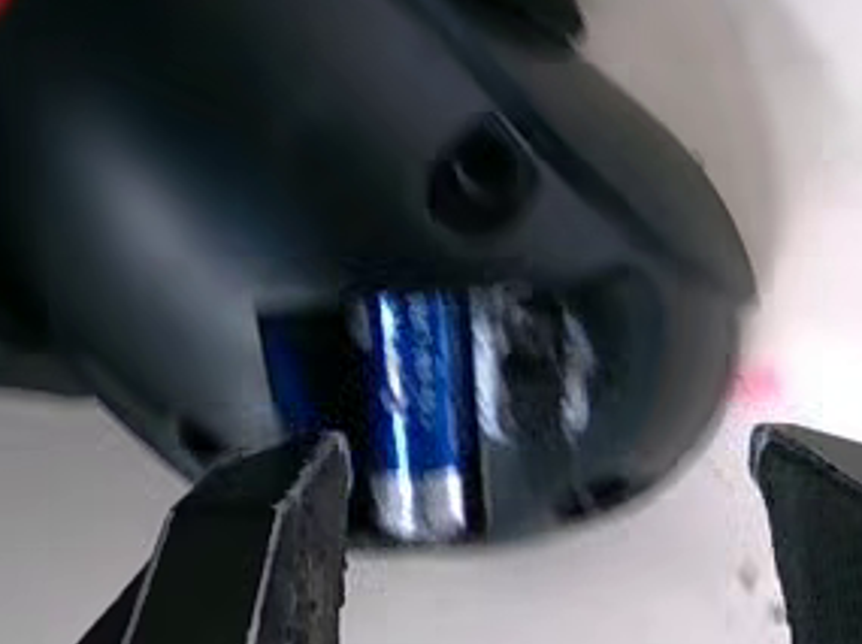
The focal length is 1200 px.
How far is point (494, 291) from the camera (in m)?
0.110
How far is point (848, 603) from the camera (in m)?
0.081
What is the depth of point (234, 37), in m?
0.101
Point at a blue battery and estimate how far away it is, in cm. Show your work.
Pixel: (418, 394)
Edge pixels: (371, 419), (470, 416)
Size in the image = √((470 - 371)² + (419 - 416)²) = 99 px
Real size ≈ 1.0 cm
Distance from the camera = focal length × real size / size in the image = 1200 × 1.0 / 99 = 12.1 cm
